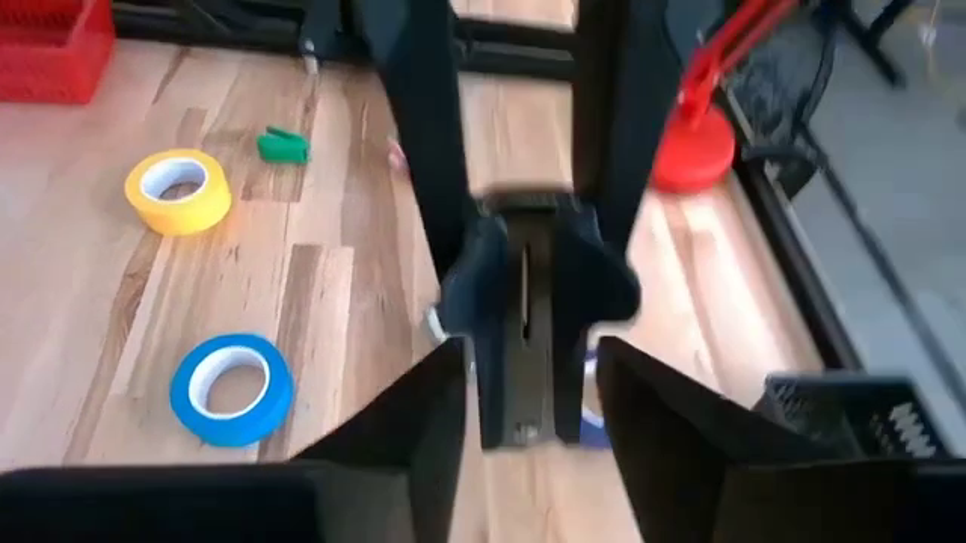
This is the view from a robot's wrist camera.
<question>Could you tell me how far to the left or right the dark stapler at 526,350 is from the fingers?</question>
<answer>0.5 centimeters to the left</answer>
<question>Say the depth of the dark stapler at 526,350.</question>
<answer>~9.2 centimeters</answer>
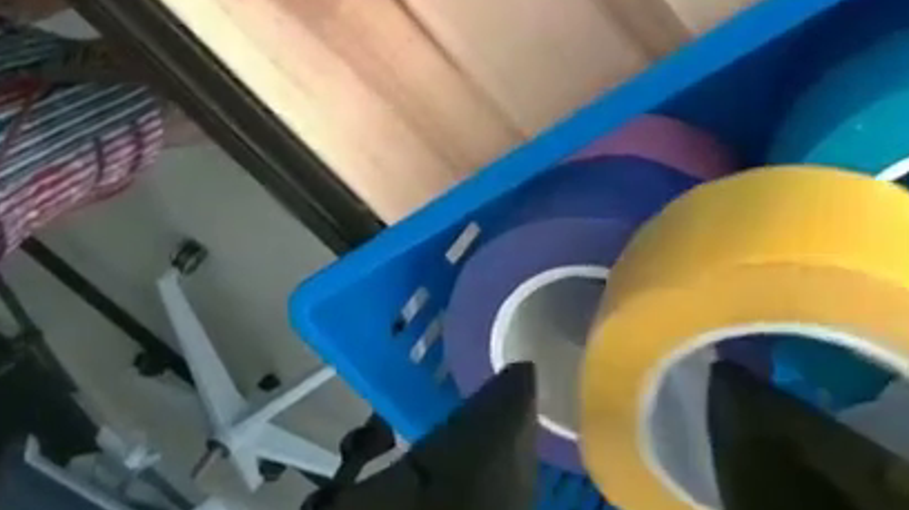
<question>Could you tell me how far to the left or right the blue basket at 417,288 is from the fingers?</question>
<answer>4.5 centimeters to the left</answer>
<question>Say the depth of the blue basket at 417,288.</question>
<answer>~16.8 centimeters</answer>
